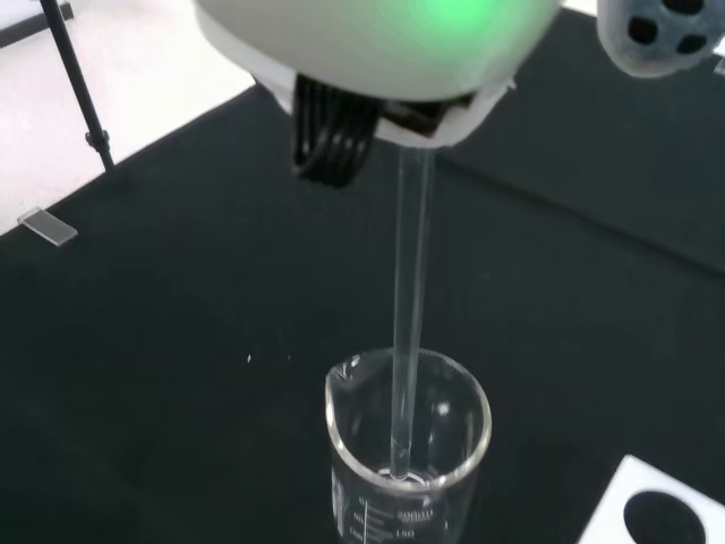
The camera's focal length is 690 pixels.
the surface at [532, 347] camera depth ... 44.4 cm
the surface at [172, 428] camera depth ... 39.7 cm
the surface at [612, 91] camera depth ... 66.9 cm
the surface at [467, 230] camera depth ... 52.2 cm
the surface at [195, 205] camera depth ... 53.8 cm
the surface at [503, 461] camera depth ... 38.6 cm
